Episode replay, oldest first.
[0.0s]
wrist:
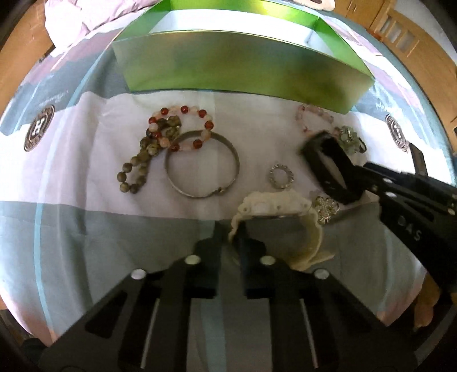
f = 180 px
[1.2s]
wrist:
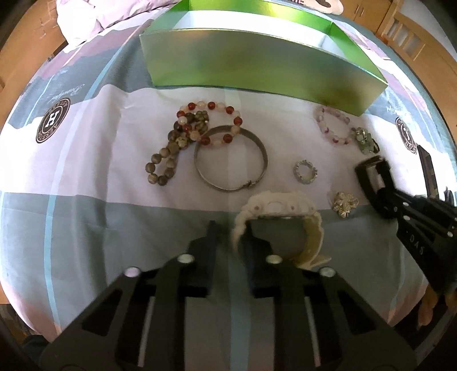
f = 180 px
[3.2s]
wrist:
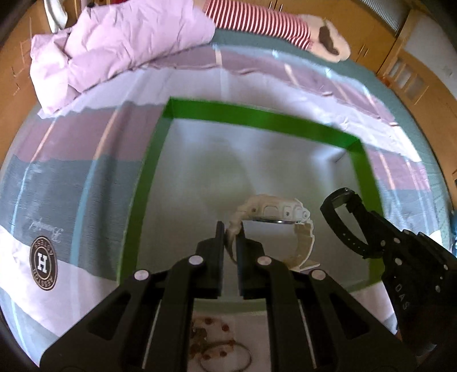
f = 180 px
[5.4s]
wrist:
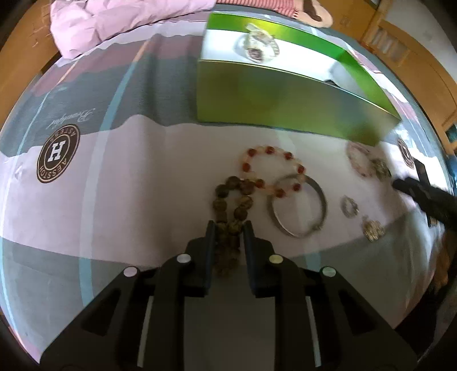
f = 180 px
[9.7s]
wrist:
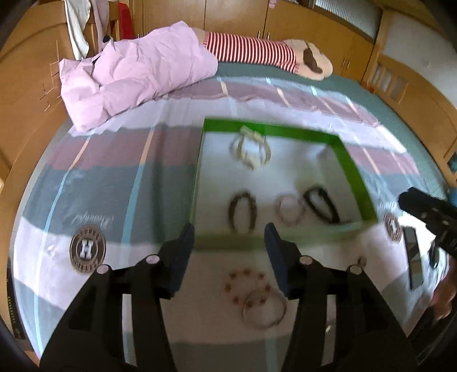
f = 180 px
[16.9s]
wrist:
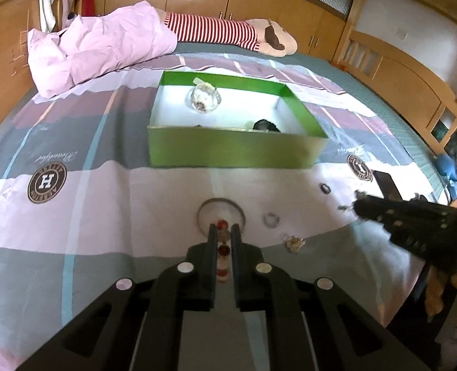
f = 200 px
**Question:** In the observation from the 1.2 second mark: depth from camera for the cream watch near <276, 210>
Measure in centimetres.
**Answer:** about 10.5 cm

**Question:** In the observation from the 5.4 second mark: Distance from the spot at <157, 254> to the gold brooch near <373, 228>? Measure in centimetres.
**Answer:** about 22.6 cm

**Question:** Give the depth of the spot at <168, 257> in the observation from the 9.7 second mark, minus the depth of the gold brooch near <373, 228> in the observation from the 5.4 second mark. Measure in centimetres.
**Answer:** -7.2 cm

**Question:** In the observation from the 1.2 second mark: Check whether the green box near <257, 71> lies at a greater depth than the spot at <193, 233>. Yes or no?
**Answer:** yes

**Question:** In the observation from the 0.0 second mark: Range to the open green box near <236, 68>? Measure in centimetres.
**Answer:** about 14.1 cm

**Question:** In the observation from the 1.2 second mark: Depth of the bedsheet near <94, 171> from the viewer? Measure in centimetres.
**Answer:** about 12.6 cm

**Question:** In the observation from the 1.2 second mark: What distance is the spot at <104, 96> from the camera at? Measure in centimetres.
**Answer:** about 14.6 cm

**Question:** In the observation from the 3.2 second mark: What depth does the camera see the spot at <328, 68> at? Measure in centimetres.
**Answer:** about 46.3 cm

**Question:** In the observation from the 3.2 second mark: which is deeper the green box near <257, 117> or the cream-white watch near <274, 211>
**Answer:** the green box

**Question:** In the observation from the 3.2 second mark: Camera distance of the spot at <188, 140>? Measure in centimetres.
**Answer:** about 23.5 cm

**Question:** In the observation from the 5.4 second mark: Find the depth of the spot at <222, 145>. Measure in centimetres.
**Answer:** about 16.3 cm

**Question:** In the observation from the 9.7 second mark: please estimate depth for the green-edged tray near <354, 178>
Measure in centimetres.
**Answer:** about 26.1 cm

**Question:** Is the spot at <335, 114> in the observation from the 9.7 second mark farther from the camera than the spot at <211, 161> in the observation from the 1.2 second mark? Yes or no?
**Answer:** yes

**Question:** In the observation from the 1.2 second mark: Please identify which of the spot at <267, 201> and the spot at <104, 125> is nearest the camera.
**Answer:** the spot at <267, 201>

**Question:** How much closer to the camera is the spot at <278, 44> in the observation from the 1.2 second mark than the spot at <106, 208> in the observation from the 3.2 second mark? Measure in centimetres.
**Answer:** 6.5 cm

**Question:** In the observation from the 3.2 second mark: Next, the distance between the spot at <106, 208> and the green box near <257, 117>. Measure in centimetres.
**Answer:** about 21.8 cm

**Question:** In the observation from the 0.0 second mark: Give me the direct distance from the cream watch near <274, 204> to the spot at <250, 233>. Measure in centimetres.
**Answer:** about 3.3 cm

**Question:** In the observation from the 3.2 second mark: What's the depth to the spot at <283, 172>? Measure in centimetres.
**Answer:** about 24.1 cm

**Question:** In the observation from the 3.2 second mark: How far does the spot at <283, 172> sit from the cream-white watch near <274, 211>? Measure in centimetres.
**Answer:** about 15.0 cm

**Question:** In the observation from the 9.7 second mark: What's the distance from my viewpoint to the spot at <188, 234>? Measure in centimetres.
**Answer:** about 10.3 cm

